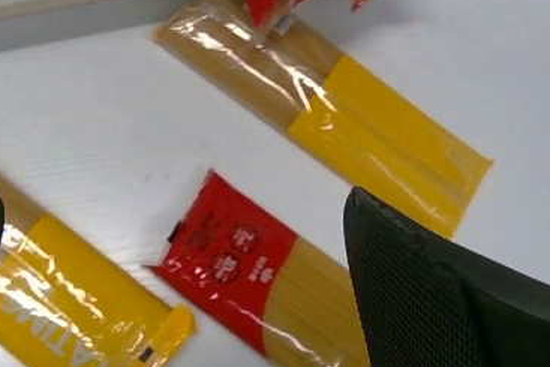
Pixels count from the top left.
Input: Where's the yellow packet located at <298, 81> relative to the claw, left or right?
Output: right
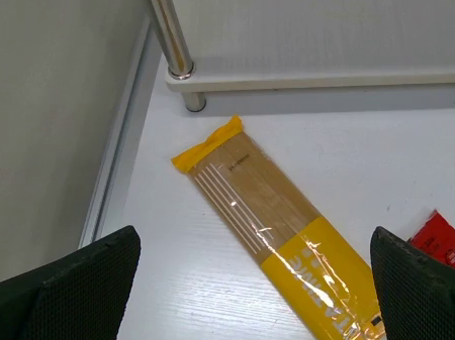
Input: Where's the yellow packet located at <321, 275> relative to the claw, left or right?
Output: right
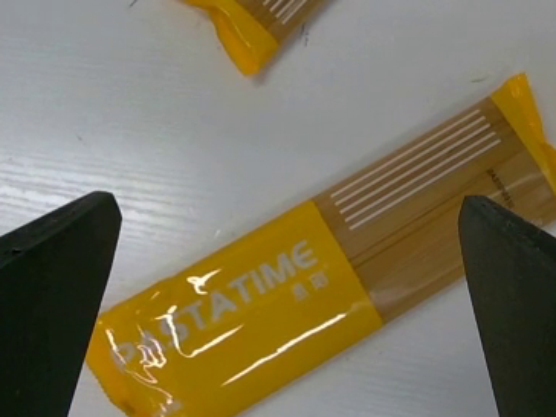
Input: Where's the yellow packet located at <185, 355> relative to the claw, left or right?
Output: left
